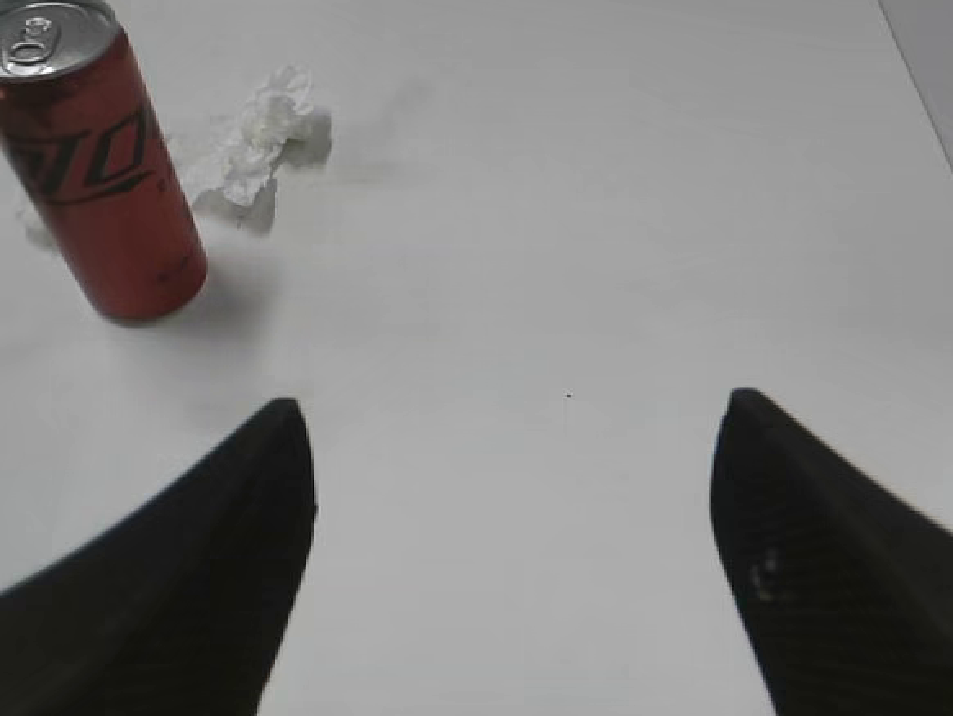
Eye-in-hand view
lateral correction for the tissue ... 0.135 m left
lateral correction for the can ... 0.149 m left
